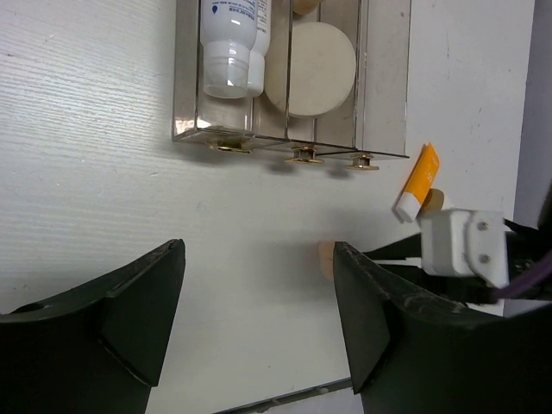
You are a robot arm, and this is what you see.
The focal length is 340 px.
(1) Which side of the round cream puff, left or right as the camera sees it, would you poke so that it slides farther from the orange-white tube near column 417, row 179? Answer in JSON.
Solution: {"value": "right"}
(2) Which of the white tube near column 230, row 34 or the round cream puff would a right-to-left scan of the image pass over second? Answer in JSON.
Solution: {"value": "the white tube"}
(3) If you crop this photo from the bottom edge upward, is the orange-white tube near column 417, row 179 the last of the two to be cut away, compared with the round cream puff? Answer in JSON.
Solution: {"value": "no"}
